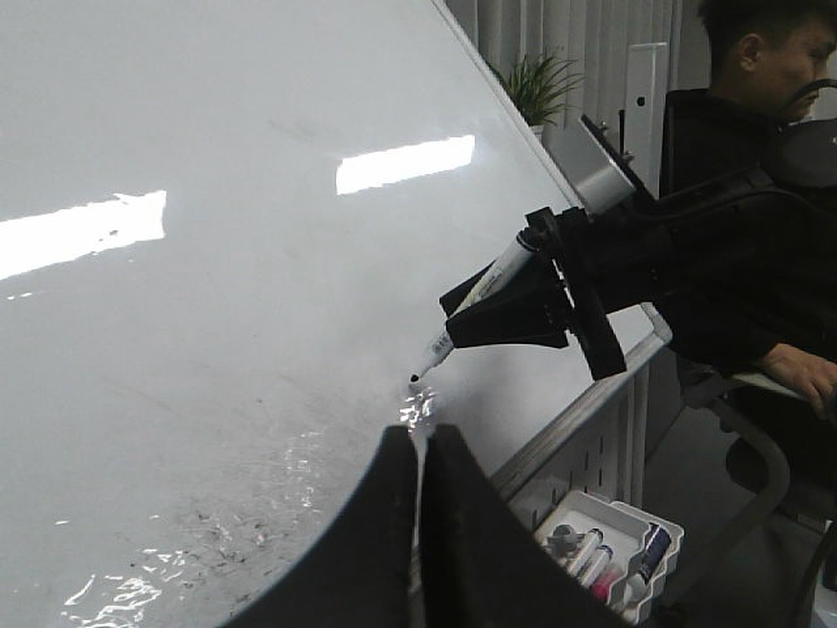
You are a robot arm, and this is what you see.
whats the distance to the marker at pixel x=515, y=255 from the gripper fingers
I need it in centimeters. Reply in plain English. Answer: The distance separating the marker at pixel x=515, y=255 from the fingertips is 29.5 cm.
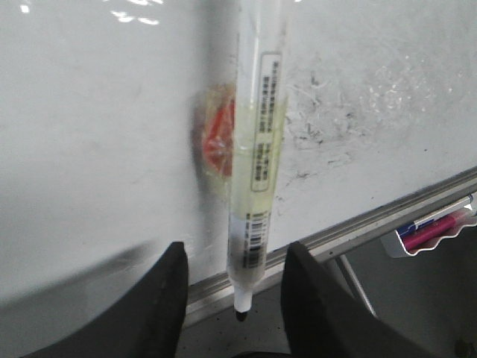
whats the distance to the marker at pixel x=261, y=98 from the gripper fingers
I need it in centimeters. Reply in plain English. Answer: The distance separating the marker at pixel x=261, y=98 from the fingertips is 5.3 cm.
